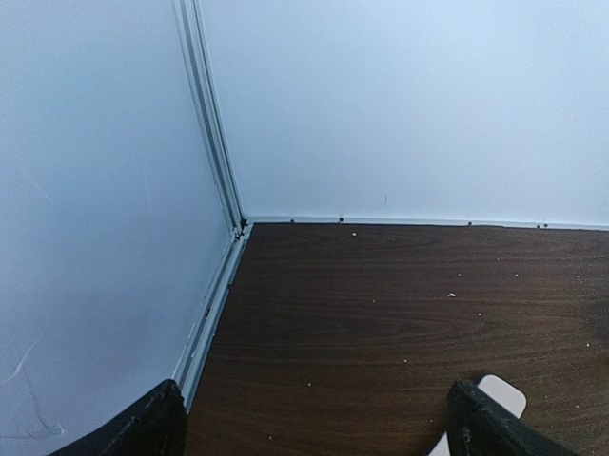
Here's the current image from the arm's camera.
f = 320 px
The spot at x=557, y=256 is farther from the camera than the spot at x=377, y=444 by 193 mm.
The spot at x=220, y=129 has a depth from the camera of 553 mm.
In the real scene, the spot at x=377, y=444 and the spot at x=571, y=394 are separated by 285 mm, point to point.
